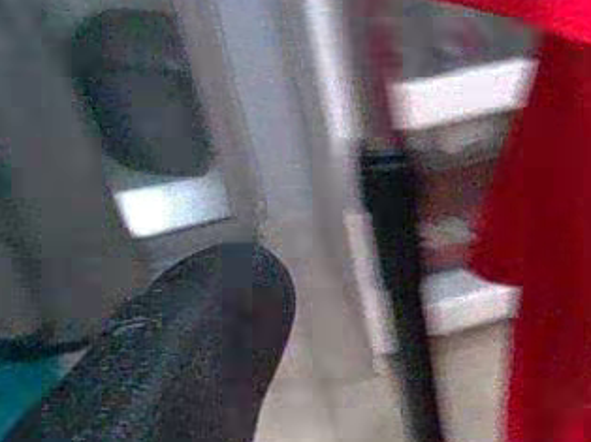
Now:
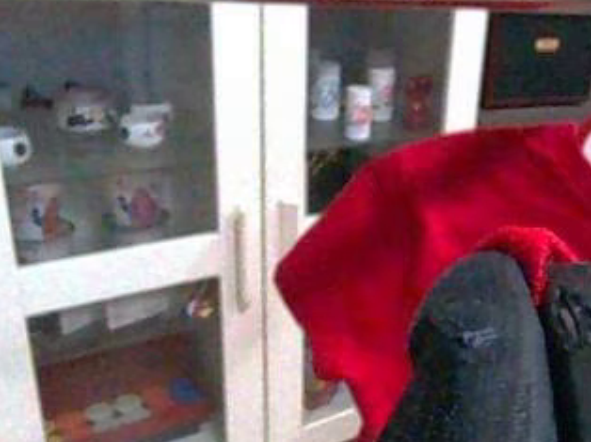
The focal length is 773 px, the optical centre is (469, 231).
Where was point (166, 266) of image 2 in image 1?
[502, 88]
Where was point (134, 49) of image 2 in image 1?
out of view
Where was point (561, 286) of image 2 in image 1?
on the gripper
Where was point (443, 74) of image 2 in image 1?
out of view
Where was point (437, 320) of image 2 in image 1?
on the gripper
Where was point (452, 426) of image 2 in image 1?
on the gripper
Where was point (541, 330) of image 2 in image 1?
on the gripper
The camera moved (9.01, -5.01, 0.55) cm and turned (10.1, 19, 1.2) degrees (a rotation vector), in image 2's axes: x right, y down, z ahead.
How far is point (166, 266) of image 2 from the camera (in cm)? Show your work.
Match in image 1: (502, 88)
Lens distortion: small
With the camera's turn undone = (502, 88) rotated by (-10.1, -19, -1.2) degrees = (239, 226)
Disparity in x = 239 - 166 = 73 px
Pixels from centre = 239 - 469 = -230 px
Depth = (focal length × move right - pixels from centre × move ahead) / disparity = (773 × 9.01 - (-230) × 0.55) / 73 = (6964.73 - (-126.5)) / 73 = 7091.23 / 73 = 97.1 cm
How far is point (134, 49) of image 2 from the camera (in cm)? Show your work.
Match in image 1: out of view, so can't triangulate
Depth by eye ≈ 92.6 cm
